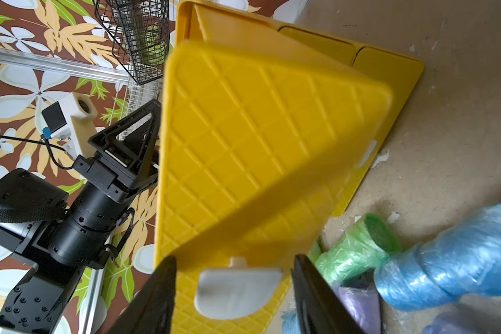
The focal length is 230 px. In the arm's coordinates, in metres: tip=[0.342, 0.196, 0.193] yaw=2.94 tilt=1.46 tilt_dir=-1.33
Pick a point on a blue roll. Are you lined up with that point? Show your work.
Blue roll: pixel (472, 252)
Spot straight below the gripper: (234, 268)
Offset right in the image ~ -0.005 m (as if seen from straight overhead; perspective puts the point's pixel right of the landing spot)
Offset up in the image ~ 0.015 m
Image right, in the arm's axes = (cos(yaw), sin(yaw)) = (cos(2.94), sin(2.94)) = (-0.980, 0.200)
Image up, in the arm's axes = (-sin(yaw), cos(yaw)) = (-0.200, -0.980)
Move = offset right * image right + offset up * image up = -0.005 * (-0.980, 0.200) + 0.015 * (-0.200, -0.980) = (0.002, -0.016) m
Target = tip + move = (0.342, 0.196) + (0.002, -0.016) = (0.344, 0.180) m
Distance to move = sqrt(0.002**2 + (-0.016)**2) = 0.016 m
Lined up (within 0.02 m)? 0.016 < 0.02, so yes
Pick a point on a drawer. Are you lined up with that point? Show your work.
Drawer: pixel (261, 132)
Spot straight below the gripper: (234, 268)
Offset right in the image ~ 0.052 m
Offset up in the image ~ 0.026 m
Image right, in the arm's axes = (cos(yaw), sin(yaw)) = (cos(2.94), sin(2.94)) = (-0.980, 0.200)
Image up, in the arm's axes = (-sin(yaw), cos(yaw)) = (-0.200, -0.980)
Move = offset right * image right + offset up * image up = 0.052 * (-0.980, 0.200) + 0.026 * (-0.200, -0.980) = (-0.056, -0.015) m
Target = tip + move = (0.342, 0.196) + (-0.056, -0.015) = (0.286, 0.181) m
Distance to move = sqrt((-0.056)**2 + (-0.015)**2) = 0.058 m
Lined up (within 0.02 m)? 0.058 >= 0.02, so no
